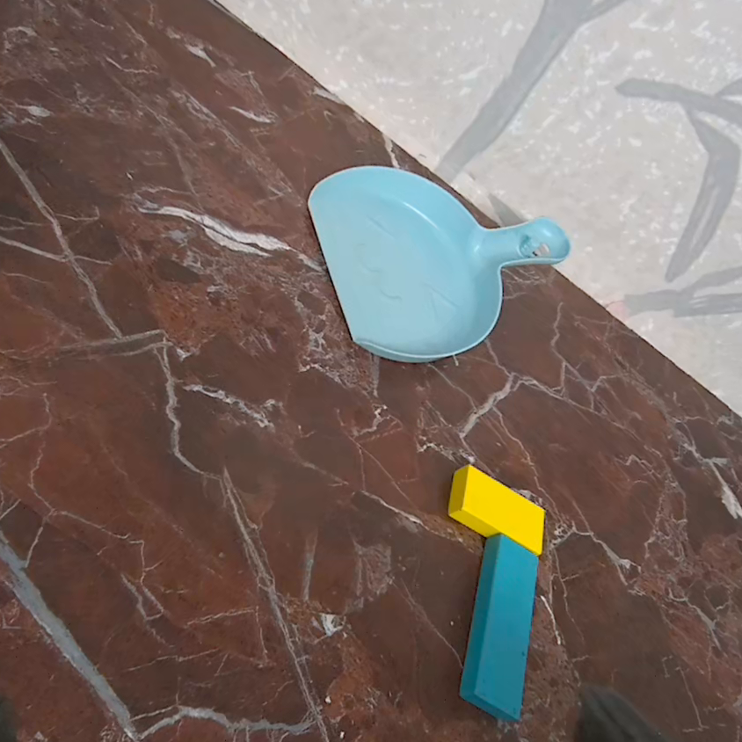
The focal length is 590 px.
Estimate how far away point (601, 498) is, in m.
0.427
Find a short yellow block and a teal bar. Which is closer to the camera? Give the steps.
Short yellow block: pixel (497, 508), depth ≈ 36.1 cm
Teal bar: pixel (501, 627), depth ≈ 32.8 cm
Compare the depths: 32.8 < 36.1
Closer: teal bar
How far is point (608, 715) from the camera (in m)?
0.087
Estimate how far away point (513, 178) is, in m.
0.501
